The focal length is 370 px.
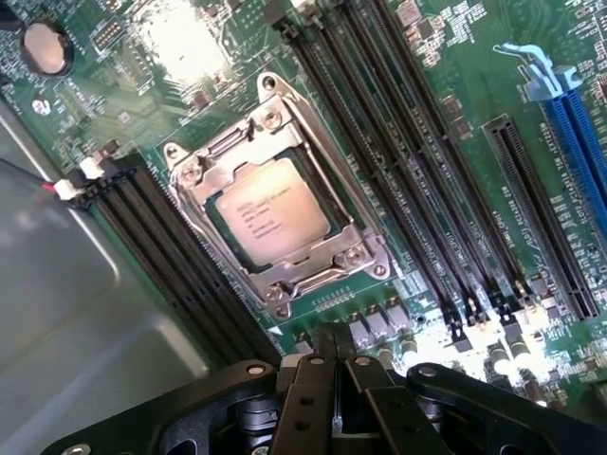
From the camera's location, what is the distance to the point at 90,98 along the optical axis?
0.568 feet

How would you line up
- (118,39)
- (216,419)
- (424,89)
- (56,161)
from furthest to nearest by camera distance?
(56,161)
(118,39)
(424,89)
(216,419)

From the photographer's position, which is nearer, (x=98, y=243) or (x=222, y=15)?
(x=222, y=15)

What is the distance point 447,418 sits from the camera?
9.5 centimetres

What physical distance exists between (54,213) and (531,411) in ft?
0.676

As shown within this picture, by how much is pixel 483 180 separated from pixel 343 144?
0.190 feet

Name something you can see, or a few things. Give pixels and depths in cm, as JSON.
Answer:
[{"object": "green motherboard", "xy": [455, 57], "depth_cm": 13.6}]

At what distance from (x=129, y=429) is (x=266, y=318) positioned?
0.124 metres

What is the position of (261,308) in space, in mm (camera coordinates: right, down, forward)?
(-22, 40, 196)

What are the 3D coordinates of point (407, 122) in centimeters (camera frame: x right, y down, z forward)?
(4.1, -4.2, 14.5)

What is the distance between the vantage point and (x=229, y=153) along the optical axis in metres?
0.162

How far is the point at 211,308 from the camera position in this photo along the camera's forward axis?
0.656 ft

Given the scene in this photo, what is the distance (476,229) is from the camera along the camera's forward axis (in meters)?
0.155

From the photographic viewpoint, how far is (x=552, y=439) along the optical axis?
0.071 m

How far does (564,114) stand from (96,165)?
18.6cm

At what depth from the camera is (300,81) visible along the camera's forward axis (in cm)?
15.0

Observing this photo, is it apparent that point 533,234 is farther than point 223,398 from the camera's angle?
Yes

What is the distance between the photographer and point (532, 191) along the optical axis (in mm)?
138
